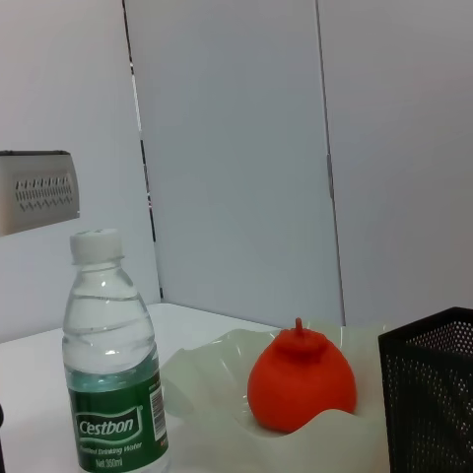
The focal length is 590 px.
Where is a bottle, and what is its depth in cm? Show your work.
Position in the image: (113, 366)
Edge pixels: (63, 359), (156, 348)
Size in the image = √((156 − 63)² + (359 − 348)²) = 94 px
Actual size ≈ 5.9 cm
Distance from the camera = focal length × actual size / size in the image = 590 × 5.9 / 94 = 37.0 cm
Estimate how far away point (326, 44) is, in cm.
62.5
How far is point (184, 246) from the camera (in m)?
0.915
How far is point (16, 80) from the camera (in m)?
0.847
